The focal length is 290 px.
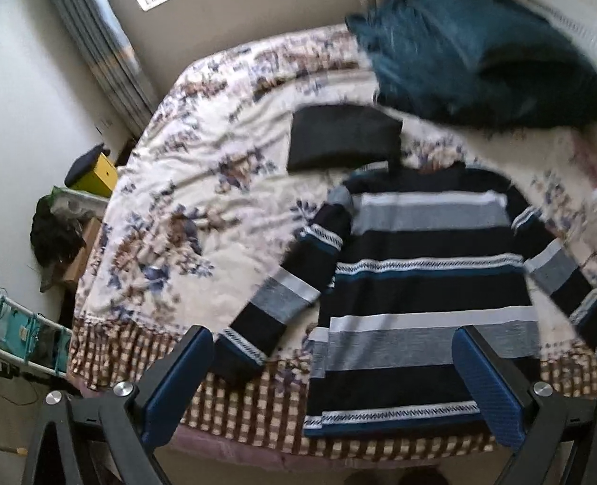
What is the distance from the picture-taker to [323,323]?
1.637ft

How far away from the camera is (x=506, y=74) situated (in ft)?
1.72

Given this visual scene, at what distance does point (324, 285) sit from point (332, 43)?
1094 millimetres

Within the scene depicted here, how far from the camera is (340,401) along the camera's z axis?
1.395 feet

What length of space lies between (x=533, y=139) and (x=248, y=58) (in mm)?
1237

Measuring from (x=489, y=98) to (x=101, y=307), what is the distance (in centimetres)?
115.1

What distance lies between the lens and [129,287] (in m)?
0.66

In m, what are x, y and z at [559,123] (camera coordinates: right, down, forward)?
(0.793, -0.379, 0.566)

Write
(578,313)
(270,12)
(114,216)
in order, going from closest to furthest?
(578,313)
(114,216)
(270,12)

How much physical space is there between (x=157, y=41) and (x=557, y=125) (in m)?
2.19

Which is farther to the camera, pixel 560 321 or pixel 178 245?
pixel 178 245

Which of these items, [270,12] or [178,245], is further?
[270,12]

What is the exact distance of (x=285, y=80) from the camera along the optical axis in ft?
3.14

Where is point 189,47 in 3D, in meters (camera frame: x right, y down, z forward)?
(-0.765, -1.265, 1.500)

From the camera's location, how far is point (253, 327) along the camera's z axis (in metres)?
0.52

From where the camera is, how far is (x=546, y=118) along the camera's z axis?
55.8 cm

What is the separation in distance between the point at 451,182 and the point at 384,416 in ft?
1.65

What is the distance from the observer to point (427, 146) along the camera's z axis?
658mm

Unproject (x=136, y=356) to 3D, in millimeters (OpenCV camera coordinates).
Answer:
(-381, 258, 560)

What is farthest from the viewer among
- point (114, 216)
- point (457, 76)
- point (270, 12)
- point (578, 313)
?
point (270, 12)

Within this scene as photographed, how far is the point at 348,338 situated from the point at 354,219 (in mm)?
251

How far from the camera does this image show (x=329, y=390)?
17.25 inches

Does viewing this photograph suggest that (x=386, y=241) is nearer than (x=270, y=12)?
Yes
